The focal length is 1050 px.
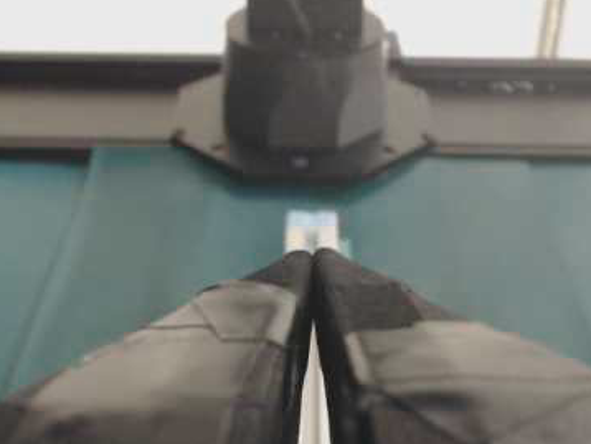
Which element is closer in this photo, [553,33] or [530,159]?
[530,159]

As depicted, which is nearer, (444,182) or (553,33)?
(444,182)

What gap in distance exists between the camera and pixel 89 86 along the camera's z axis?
0.831m

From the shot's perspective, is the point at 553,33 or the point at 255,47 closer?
the point at 255,47

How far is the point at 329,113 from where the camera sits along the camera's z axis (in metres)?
0.716

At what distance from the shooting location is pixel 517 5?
1196 mm

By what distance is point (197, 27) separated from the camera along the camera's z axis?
49.31 inches

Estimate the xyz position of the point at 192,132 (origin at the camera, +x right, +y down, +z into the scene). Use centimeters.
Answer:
(-7.3, -6.3, 74.7)

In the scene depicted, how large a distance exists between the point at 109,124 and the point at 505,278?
31.6 centimetres

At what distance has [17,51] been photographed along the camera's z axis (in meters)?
0.841

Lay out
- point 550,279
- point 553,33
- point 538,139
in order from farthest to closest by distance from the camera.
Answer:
point 553,33 → point 538,139 → point 550,279

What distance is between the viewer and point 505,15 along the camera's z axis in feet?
3.941

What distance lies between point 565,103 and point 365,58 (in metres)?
0.215

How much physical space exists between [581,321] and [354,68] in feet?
0.758

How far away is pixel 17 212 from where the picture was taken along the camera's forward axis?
2.280 feet

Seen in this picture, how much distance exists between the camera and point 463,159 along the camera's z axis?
0.764 m

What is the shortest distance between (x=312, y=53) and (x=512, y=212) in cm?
17.0

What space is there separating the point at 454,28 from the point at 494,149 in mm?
484

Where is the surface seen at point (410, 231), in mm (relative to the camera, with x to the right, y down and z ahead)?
(74, 6, 674)

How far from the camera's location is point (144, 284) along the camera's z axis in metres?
0.619

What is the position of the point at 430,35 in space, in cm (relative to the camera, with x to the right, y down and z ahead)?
(15.7, -21.7, 122.1)

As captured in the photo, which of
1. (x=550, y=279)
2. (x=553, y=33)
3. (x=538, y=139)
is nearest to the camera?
(x=550, y=279)

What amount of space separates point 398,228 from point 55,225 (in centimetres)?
22.2
